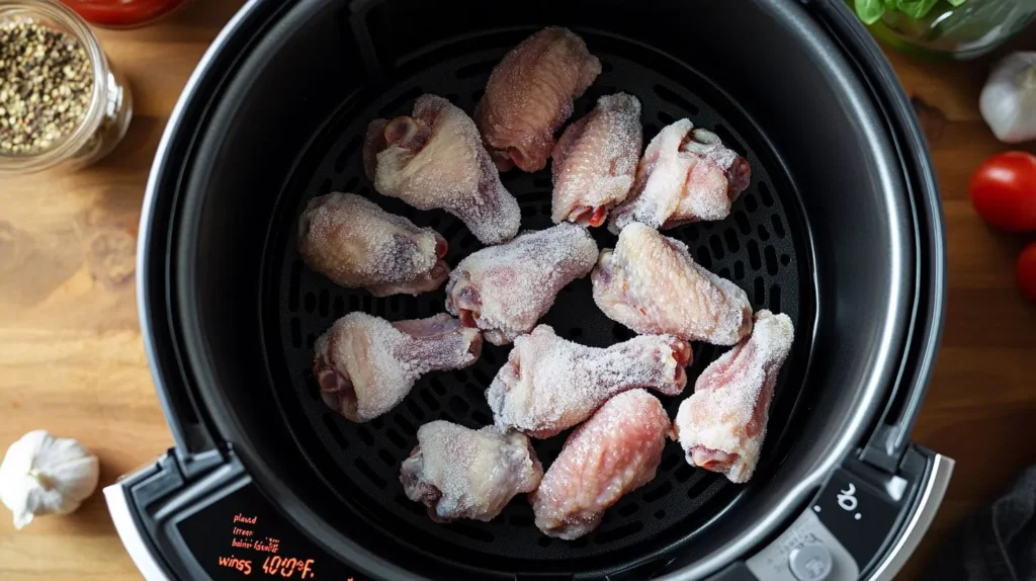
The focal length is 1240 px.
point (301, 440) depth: 50 cm
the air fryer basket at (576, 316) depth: 52 cm
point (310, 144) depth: 51 cm
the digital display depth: 41 cm
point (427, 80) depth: 53 cm
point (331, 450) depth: 50 cm
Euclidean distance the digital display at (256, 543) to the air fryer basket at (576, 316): 17 cm
